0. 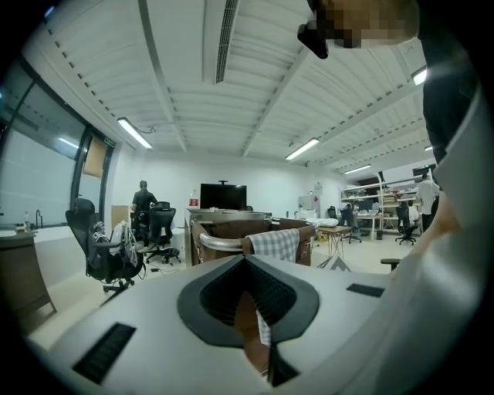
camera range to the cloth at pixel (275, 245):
0.23 m
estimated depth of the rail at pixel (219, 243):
0.21 m
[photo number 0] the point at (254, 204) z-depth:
3.52 m
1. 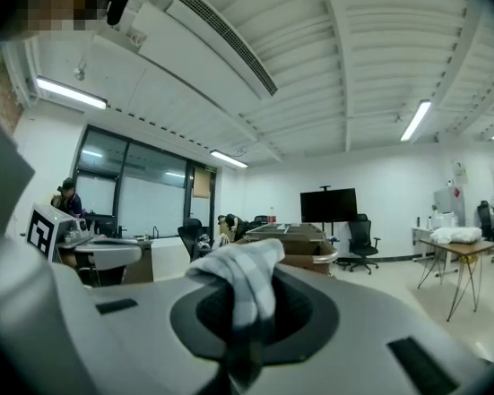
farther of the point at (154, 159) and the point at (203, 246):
the point at (154, 159)
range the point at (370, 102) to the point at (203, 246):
3.36 m
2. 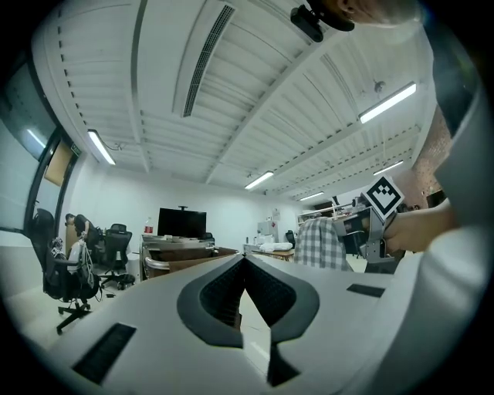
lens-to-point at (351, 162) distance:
2.78 m
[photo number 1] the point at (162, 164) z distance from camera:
3.04 m
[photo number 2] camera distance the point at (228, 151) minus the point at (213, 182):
-1.52 m
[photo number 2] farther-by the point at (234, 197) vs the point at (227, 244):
0.64 m
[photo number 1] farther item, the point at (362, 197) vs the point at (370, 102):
the point at (362, 197)
